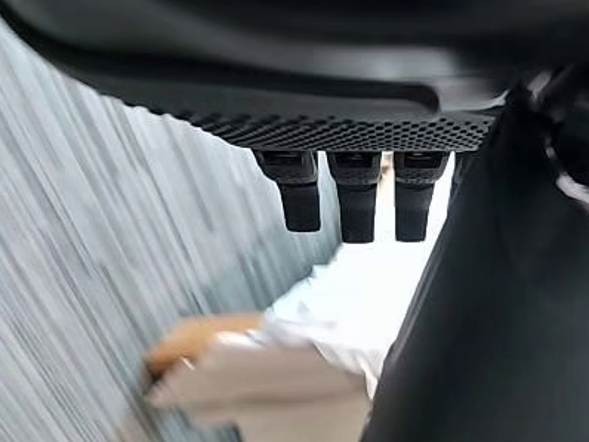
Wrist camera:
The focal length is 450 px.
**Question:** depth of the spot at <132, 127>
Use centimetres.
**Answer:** 91.6

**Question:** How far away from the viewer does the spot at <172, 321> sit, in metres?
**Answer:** 0.947

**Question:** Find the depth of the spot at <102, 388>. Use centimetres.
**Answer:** 79.8

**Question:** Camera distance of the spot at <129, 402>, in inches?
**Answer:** 33.1

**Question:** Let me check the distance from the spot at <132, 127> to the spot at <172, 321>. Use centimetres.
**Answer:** 37.7

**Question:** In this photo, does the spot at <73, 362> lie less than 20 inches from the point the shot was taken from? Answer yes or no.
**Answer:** no

